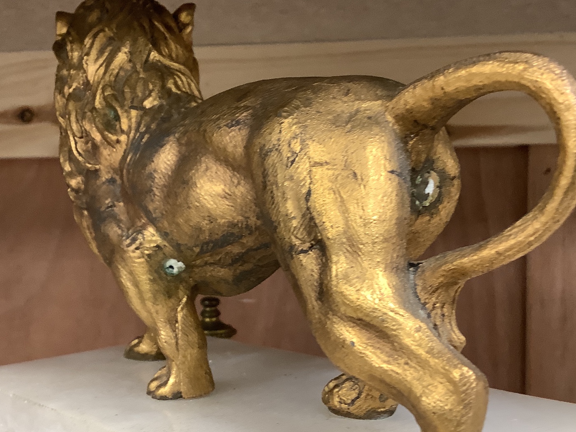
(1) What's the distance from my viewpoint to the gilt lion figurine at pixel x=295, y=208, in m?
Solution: I'd estimate 0.368m.
